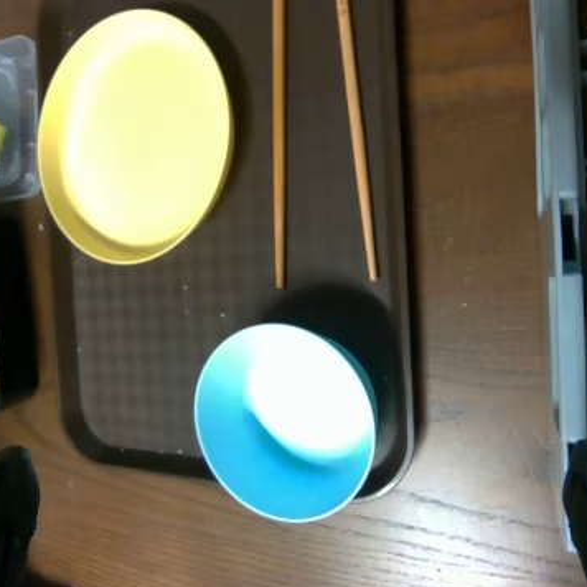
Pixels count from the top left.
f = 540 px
Centering the claw on the yellow plate at (136, 129) means moving it 0.12 m to the left and 0.02 m up.
The gap between the jaw tips and the light blue bowl at (286, 401) is about 0.27 m.
The along-axis distance from the fingertips to the yellow plate at (136, 129) works out to 0.35 m.
